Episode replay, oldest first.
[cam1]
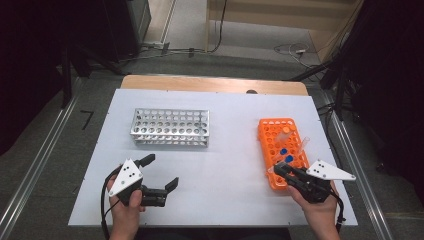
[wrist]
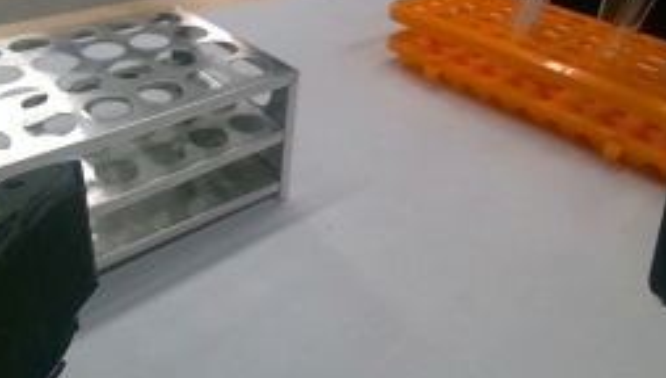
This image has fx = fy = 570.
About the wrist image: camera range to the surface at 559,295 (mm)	271
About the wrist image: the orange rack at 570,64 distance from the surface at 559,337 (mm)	197
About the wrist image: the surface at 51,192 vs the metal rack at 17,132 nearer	surface at 51,192
